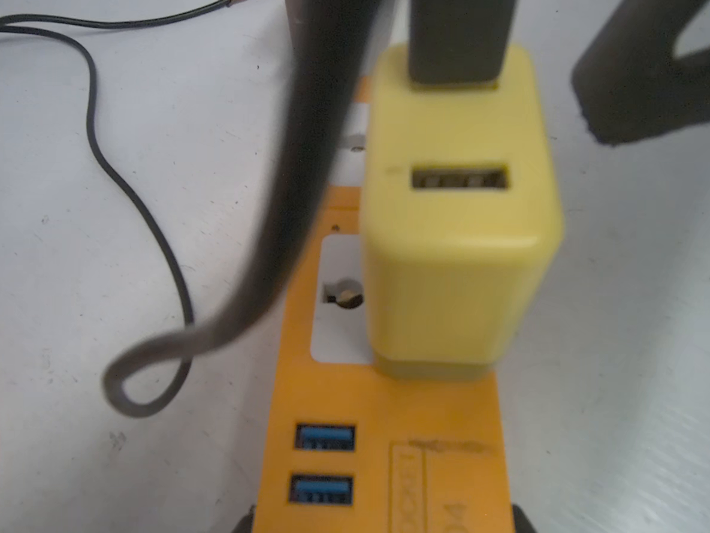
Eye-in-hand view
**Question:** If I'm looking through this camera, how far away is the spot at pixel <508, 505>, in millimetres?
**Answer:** Approximately 81 millimetres

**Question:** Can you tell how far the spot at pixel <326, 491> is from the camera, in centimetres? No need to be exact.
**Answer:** Approximately 8 centimetres

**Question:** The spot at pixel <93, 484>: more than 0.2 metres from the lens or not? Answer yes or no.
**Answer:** No

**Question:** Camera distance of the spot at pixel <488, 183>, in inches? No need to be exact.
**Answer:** Approximately 3 inches

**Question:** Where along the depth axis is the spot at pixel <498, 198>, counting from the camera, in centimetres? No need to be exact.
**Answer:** Approximately 6 centimetres

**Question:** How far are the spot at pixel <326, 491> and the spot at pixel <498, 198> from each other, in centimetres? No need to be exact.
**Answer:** Approximately 6 centimetres

